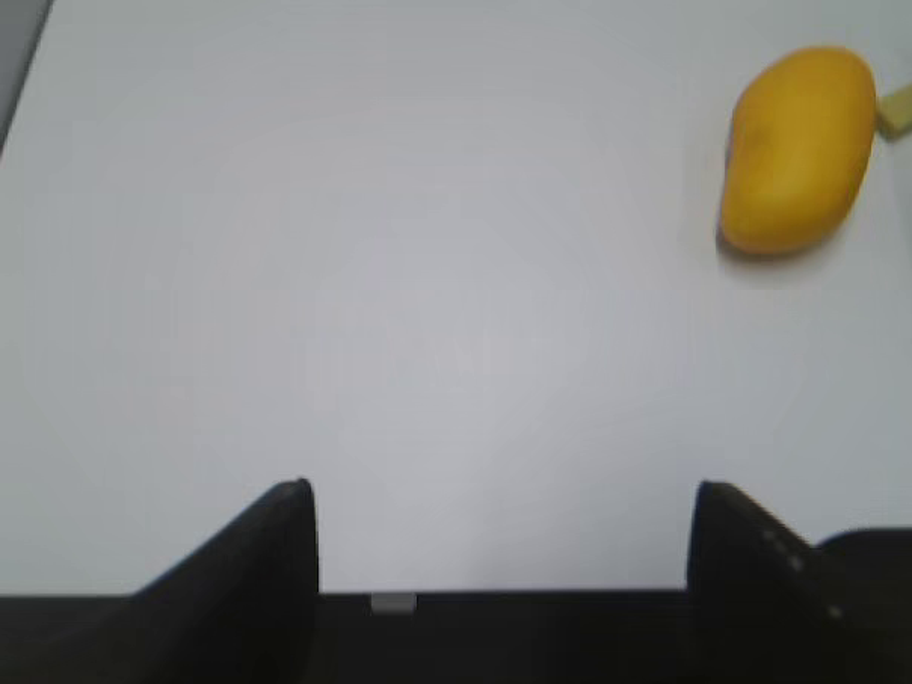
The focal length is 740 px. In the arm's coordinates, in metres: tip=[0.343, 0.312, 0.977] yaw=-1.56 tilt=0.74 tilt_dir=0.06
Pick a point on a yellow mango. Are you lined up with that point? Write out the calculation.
Yellow mango: at (796, 147)
Going straight down, the gripper lands at: (510, 592)
Offset right in the image ≈ 0.130 m
Offset up in the image ≈ 0.188 m
Image right, in the arm's axes = (cos(yaw), sin(yaw)) = (cos(-1.56), sin(-1.56)) = (0.011, -1.000)
Image up, in the arm's axes = (-sin(yaw), cos(yaw)) = (1.000, 0.011)
Move = offset right × image right + offset up × image up = 0.130 × (0.011, -1.000) + 0.188 × (1.000, 0.011) = (0.189, -0.128) m
Goal = tip + move = (0.343, 0.312) + (0.189, -0.128) = (0.532, 0.184) m
Length of the move = √(0.189² + (-0.128)²) = 0.228 m
Lined up (within 0.02 m)? 0.228 ≥ 0.02, so no
